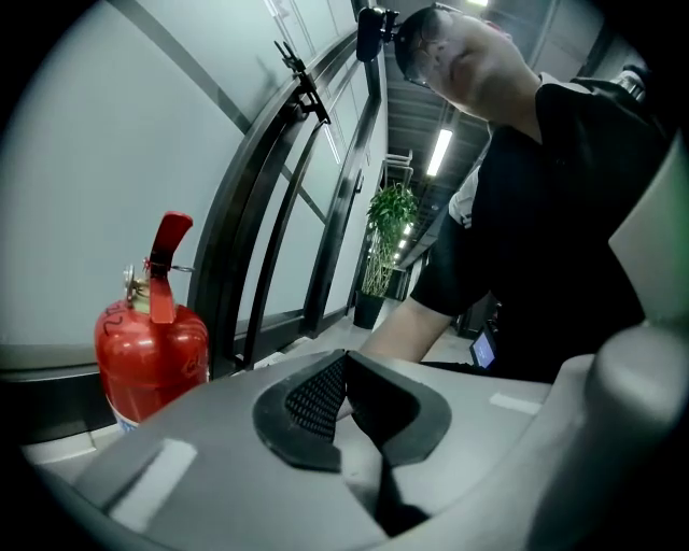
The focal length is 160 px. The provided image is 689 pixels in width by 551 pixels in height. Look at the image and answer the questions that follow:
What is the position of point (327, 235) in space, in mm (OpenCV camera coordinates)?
(-128, -291, 1213)

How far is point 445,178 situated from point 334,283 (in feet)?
12.653

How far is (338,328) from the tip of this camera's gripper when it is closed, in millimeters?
1579

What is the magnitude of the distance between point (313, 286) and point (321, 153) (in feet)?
2.877

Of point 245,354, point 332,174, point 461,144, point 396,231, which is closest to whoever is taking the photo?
point 245,354

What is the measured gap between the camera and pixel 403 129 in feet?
7.827

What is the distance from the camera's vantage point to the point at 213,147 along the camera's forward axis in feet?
0.923

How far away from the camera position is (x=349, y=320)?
82.88 inches

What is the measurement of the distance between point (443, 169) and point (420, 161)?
55.1cm

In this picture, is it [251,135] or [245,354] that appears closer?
[251,135]

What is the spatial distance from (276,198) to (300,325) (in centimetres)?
79.7

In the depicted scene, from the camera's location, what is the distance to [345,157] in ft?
3.660

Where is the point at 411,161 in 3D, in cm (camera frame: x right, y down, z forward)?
(153.0, -254.0, 311.7)

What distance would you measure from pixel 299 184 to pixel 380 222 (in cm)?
141.3

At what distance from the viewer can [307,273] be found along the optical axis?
1022 millimetres

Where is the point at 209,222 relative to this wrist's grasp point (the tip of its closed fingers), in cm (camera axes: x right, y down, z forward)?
(-32.6, -17.4, 19.7)

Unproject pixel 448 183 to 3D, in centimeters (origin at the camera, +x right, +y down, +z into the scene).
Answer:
(257.8, -223.5, 332.7)

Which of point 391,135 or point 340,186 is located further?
point 391,135

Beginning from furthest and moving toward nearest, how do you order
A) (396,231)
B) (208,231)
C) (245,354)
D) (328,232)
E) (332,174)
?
(396,231), (328,232), (332,174), (245,354), (208,231)

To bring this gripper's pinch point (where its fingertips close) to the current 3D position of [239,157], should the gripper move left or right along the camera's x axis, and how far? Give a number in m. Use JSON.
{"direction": "left", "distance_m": 0.272}

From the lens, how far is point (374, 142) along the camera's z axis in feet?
5.448

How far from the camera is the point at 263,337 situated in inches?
26.23

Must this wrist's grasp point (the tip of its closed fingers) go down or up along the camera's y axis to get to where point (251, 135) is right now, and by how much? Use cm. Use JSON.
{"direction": "up", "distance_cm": 42.6}

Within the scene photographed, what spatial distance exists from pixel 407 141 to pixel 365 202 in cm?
217.7

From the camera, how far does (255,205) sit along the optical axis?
48.7 cm

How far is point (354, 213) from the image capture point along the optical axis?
159.2cm

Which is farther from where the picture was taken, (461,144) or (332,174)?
(461,144)
